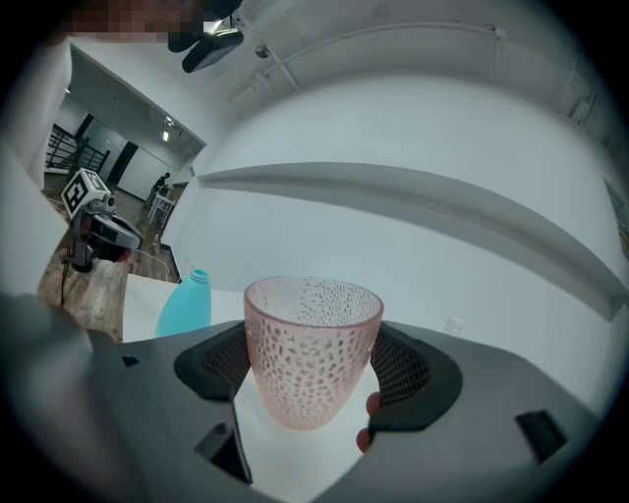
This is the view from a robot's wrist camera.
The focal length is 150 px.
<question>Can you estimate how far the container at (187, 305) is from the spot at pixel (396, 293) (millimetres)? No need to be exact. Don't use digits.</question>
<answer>Six hundred forty millimetres.</answer>
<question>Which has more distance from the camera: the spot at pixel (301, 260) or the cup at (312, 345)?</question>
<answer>The spot at pixel (301, 260).</answer>
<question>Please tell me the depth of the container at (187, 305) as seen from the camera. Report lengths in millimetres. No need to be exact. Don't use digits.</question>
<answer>One hundred fifty millimetres.</answer>
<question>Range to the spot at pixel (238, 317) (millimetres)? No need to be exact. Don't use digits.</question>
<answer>Three hundred fifty-eight millimetres.</answer>
